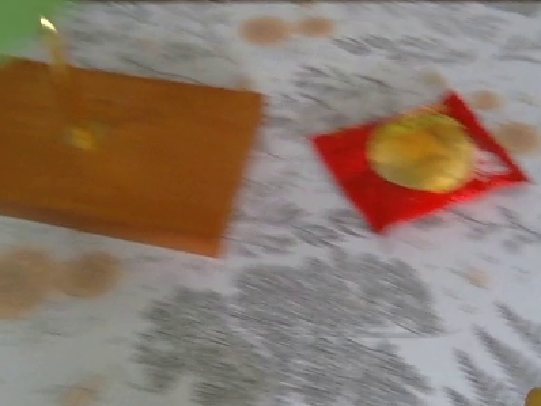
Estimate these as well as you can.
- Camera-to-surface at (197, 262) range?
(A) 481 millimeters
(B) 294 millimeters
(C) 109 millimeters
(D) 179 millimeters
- (B) 294 millimeters
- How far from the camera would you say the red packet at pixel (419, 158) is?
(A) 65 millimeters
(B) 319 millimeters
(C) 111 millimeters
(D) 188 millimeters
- (B) 319 millimeters
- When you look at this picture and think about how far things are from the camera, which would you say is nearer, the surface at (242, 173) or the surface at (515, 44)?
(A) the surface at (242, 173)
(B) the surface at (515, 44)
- (A) the surface at (242, 173)
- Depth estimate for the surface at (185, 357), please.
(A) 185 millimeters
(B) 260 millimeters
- (B) 260 millimeters
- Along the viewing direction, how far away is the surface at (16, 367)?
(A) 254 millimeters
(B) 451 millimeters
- (A) 254 millimeters
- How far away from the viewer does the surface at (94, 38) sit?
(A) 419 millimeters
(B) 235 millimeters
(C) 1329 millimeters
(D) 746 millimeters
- (A) 419 millimeters
